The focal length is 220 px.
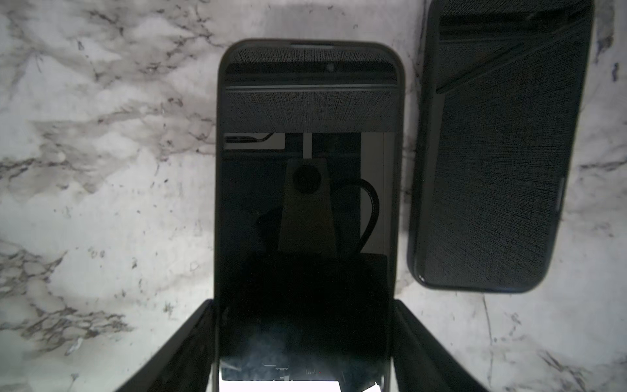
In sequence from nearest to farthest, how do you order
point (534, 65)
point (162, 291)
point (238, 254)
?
point (238, 254)
point (534, 65)
point (162, 291)

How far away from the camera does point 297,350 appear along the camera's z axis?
89mm

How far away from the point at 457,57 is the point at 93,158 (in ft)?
0.652

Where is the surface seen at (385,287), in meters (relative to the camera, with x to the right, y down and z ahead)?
(0.032, 0.037, 0.087)

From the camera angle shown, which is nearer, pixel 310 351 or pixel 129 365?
pixel 310 351

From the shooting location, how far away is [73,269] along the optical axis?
12.9 cm

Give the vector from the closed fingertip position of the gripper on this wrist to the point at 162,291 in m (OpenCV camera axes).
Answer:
(-0.084, 0.007, 0.037)

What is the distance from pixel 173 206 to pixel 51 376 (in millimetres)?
132

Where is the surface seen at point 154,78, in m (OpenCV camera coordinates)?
(-0.081, -0.055, 0.118)

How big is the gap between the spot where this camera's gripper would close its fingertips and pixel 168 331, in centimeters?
9.6

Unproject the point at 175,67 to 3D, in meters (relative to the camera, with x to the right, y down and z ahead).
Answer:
(-0.069, -0.061, 0.117)

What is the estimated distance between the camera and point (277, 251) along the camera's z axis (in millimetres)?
86

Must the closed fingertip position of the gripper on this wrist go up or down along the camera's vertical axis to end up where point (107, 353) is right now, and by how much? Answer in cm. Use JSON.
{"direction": "down", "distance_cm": 4.6}

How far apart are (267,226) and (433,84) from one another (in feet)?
0.339

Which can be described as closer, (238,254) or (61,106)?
(238,254)

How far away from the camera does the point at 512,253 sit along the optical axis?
0.390 ft

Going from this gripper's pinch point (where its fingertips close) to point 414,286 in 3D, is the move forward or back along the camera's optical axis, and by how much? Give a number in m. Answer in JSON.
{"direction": "forward", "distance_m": 0.038}

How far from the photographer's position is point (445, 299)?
0.133m

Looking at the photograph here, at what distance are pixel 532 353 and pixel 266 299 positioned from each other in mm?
175

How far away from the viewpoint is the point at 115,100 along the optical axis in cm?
11.9

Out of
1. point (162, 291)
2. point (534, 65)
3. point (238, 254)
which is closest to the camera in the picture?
point (238, 254)

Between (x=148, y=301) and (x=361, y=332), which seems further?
(x=148, y=301)

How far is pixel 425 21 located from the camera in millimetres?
114

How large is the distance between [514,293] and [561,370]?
71 millimetres

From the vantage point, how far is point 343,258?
0.282 feet

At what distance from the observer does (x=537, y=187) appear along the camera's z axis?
0.376 feet

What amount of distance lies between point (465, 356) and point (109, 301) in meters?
0.221
